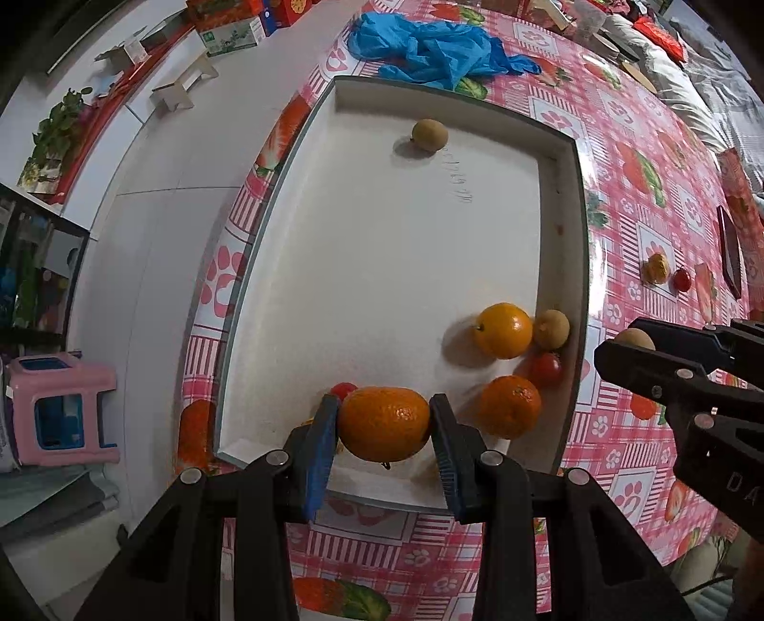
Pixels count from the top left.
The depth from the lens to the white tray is 0.19 m.
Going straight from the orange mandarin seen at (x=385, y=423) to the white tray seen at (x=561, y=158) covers 0.26 m.
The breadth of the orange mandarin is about 0.03 m.
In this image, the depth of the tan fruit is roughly 0.17 m.
